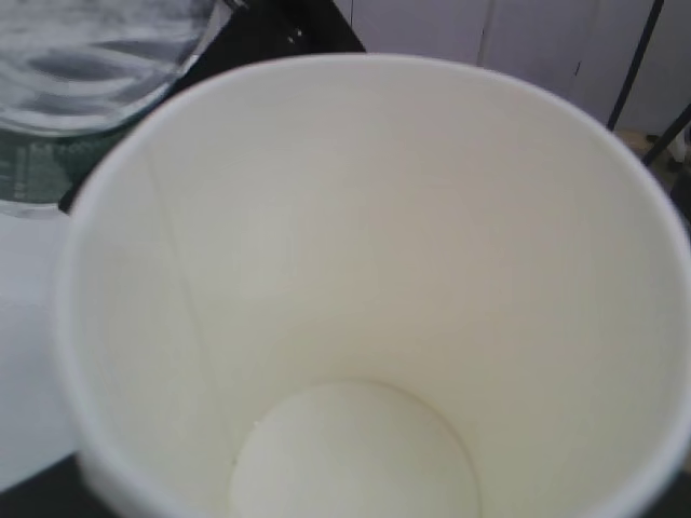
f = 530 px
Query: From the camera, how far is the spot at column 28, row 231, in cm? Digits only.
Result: 34
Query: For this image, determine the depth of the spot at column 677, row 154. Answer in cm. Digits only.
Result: 202
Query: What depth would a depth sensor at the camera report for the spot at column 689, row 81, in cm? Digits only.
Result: 179
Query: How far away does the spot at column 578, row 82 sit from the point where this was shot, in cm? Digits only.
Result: 182
